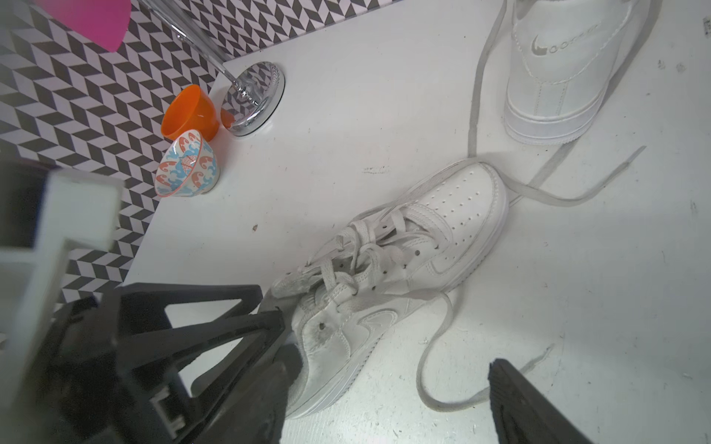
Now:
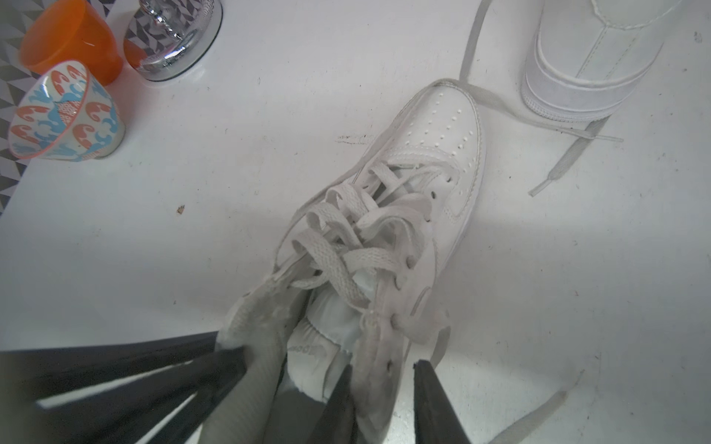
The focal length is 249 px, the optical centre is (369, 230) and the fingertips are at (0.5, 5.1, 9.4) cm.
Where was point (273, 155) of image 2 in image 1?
[318, 185]
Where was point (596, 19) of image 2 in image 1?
[532, 78]
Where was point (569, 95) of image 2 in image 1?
[533, 128]
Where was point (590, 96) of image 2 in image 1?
[549, 127]
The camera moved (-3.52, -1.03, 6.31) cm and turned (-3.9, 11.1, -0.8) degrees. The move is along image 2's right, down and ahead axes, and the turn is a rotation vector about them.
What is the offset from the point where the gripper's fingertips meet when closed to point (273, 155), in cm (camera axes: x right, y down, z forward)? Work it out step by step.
Same point in image 1: (318, 185)
Lens distortion: small, but non-square pixels can throw off triangulation
Estimated depth ≈ 25.6 cm
Right of the camera ≈ -9.9 cm
Down from the camera ≈ -7.2 cm
From the fingertips = (right, down, depth) - fingertips = (-9.9, -7.2, 25.6) - (0.5, 5.1, 9.4) = (-10.4, -12.3, 16.2) cm
Between the fingers? no
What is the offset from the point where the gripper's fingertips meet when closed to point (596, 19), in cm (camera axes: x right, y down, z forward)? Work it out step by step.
Same point in image 1: (532, 78)
Lens distortion: small
Without the rotation = (532, 78) rotated by (3.9, -11.1, 0.8) degrees = (477, 73)
Parallax in x = 477 - 596 = -119 px
Pixels from centre = 477 - 369 = 108 px
Depth = (focal length · move right - pixels from centre · move ahead) / parallax = (249 · (-3.52) - 108 · 6.31) / (-119) = (-876.48 - 681.48) / (-119) = -1557.96 / (-119) = 13.1 cm
Right of the camera ≈ 11.9 cm
Down from the camera ≈ -10.5 cm
From the fingertips = (right, down, depth) - fingertips = (11.9, -10.5, 13.1) - (0.5, 5.1, 9.4) = (11.4, -15.6, 3.7) cm
Between the fingers? no
